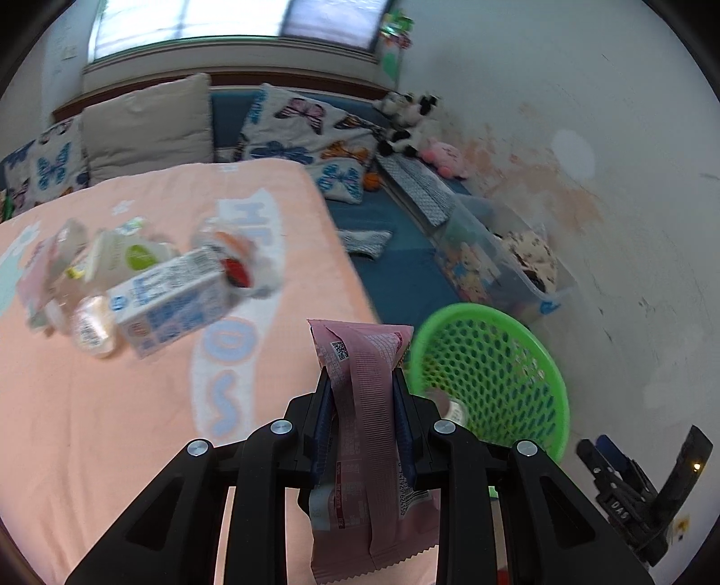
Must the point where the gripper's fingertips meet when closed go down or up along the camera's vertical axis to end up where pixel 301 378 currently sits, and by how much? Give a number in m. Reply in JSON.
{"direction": "down", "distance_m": 0.031}

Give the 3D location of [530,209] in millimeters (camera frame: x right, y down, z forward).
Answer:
(625, -352, 825)

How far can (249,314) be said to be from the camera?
273 millimetres

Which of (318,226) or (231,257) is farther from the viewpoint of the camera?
(318,226)

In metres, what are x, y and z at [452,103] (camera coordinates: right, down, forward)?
(0.441, -0.963, 1.002)

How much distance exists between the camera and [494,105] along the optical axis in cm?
81.7

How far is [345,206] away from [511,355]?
836 mm

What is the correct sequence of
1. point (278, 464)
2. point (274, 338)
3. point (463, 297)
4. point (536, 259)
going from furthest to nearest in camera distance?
point (463, 297)
point (536, 259)
point (274, 338)
point (278, 464)

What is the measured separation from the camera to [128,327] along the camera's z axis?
16.5cm

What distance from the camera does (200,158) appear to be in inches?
33.53

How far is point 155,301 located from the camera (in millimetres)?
178

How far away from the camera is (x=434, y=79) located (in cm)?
102.9

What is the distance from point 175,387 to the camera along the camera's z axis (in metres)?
0.20

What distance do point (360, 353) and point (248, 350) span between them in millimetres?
172

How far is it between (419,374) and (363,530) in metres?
0.20

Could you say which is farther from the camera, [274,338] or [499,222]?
[499,222]

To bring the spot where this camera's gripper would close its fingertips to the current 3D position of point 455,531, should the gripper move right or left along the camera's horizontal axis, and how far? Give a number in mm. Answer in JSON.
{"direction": "right", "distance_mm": 20}

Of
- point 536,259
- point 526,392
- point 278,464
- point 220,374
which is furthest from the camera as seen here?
point 536,259

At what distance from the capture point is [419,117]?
3.352 ft

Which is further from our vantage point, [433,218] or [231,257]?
[433,218]

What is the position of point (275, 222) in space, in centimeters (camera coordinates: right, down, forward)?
(-12.1, -12.1, 37.7)

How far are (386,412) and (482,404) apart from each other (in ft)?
1.46

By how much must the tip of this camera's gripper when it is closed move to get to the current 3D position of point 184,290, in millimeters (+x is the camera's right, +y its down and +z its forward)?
(-143, -48, 64)

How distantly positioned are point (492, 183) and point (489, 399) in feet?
2.91

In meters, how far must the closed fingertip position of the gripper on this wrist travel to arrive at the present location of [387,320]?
0.59

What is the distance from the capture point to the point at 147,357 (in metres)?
0.20

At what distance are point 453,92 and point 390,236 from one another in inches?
33.12
